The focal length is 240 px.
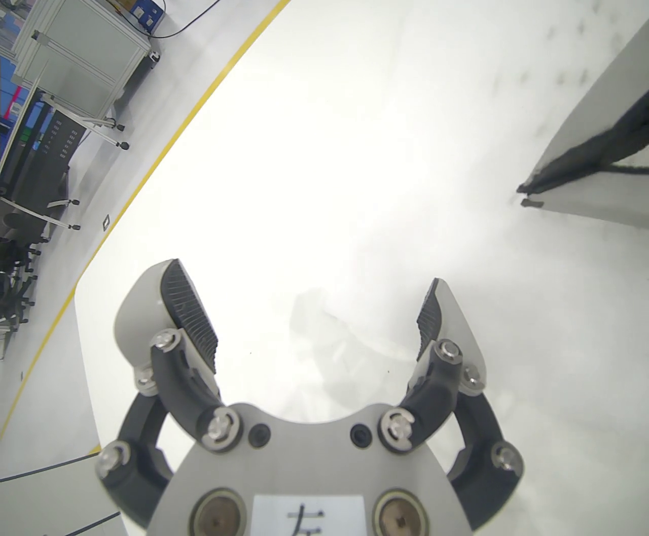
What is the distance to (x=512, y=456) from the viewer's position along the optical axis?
0.06 m

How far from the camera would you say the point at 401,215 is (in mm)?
163

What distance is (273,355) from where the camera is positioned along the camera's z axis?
19.8 cm

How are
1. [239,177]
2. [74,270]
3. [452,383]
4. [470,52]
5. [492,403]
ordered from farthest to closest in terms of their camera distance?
[74,270] > [239,177] > [470,52] > [492,403] > [452,383]

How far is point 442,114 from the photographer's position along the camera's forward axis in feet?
0.52

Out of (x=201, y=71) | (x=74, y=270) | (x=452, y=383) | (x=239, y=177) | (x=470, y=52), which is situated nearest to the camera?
(x=452, y=383)

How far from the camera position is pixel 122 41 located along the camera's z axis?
184.0 centimetres

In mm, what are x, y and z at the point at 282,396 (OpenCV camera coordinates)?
(-27, 101, 189)

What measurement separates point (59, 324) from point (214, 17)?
305.3 cm

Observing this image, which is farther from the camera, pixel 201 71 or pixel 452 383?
pixel 201 71

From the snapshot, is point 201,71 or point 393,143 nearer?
point 393,143

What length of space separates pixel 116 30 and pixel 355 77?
9.562 ft

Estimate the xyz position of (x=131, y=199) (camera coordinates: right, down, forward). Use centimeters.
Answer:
(-143.1, -52.8, 182.4)

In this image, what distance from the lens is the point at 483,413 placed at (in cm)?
7.3

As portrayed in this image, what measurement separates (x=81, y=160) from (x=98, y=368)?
3.54 metres

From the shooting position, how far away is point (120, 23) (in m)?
1.75

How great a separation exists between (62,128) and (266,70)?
2.67m

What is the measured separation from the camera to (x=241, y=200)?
237mm

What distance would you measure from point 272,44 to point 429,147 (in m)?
0.22

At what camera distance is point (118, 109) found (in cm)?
228.1

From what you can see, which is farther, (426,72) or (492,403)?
(426,72)

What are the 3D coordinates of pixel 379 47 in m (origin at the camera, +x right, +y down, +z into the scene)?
(0.052, -0.179, 0.188)

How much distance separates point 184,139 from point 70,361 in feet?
9.11
